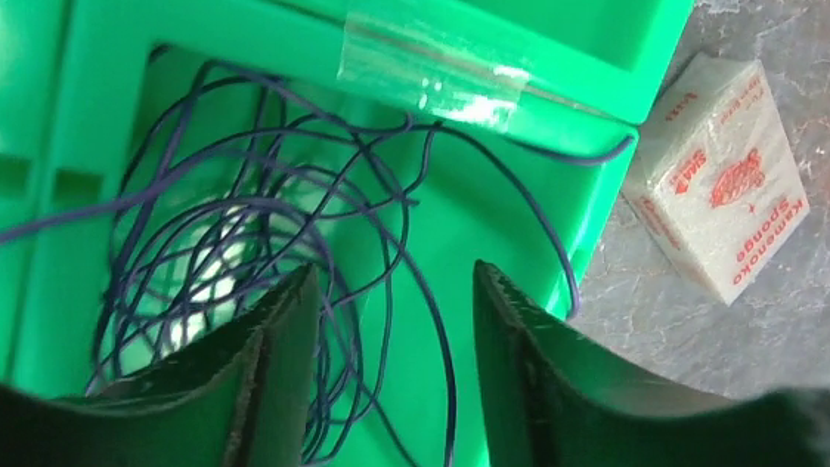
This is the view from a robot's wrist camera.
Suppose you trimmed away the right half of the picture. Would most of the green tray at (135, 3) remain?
yes
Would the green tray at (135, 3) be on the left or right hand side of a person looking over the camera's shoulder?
left
